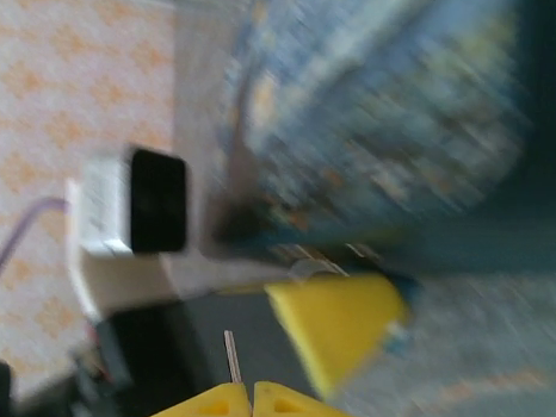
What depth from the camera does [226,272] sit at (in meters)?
0.46

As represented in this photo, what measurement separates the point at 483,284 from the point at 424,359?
50 millimetres

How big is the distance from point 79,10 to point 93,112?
0.17 metres

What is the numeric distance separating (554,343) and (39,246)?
67.5 centimetres

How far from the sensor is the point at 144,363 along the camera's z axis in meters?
0.15

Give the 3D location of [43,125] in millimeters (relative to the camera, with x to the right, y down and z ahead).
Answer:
(-356, -126, 695)

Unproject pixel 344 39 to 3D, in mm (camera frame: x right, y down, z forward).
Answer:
(20, -51, 145)

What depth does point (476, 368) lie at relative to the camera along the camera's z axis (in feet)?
0.62

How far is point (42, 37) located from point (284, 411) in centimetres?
78.8

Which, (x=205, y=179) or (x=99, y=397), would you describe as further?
(x=205, y=179)

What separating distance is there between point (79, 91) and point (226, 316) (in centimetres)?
68.6

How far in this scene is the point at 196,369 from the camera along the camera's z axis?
0.503 ft

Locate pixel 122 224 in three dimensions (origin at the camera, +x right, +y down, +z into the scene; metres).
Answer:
(-0.057, 0.006, 0.168)

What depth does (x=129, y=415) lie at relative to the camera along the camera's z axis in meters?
0.14

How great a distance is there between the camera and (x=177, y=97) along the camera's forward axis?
69.5 cm

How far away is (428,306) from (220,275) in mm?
293

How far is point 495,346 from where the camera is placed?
0.18 m

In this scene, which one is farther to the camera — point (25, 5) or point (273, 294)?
point (25, 5)

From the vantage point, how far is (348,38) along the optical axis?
5.61 inches

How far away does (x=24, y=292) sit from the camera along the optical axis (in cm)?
65.0

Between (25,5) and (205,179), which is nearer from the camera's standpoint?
(205,179)

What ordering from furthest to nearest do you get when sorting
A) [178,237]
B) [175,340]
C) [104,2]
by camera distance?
[104,2], [178,237], [175,340]

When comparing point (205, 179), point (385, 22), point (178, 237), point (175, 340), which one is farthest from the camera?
point (205, 179)
